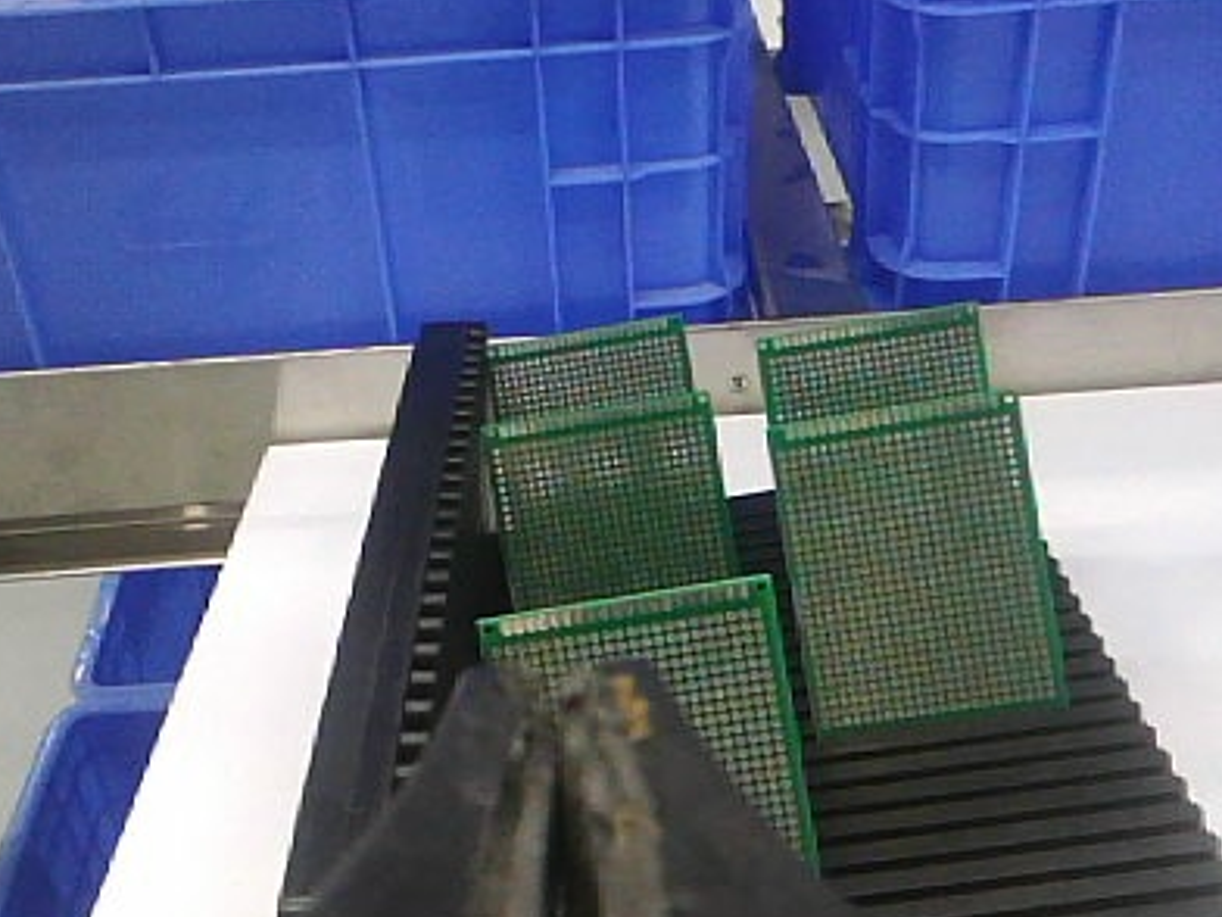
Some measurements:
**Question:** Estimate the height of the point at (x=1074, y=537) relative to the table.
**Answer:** The point at (x=1074, y=537) is 0.0 centimetres above the table.

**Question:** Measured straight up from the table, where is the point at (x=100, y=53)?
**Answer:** Measured up from the table, the point at (x=100, y=53) is at 15.8 centimetres.

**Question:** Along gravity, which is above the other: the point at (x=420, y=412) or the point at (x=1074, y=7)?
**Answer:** The one that's higher is the point at (x=1074, y=7).

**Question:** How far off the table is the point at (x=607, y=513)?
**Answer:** Measured up from the table, the point at (x=607, y=513) is at 6.8 centimetres.

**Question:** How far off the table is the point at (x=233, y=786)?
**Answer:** Measured up from the table, the point at (x=233, y=786) is at 0.0 centimetres.

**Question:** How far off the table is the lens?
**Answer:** The lens's height over the table is 26.1 centimetres.

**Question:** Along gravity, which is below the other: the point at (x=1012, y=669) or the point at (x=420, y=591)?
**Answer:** The one that's lower is the point at (x=1012, y=669).

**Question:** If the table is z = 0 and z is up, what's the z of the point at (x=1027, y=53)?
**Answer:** Relative to the table, the height of the point at (x=1027, y=53) is 13.3 centimetres.

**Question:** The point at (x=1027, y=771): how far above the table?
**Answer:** Measured up from the table, the point at (x=1027, y=771) is at 3.4 centimetres.

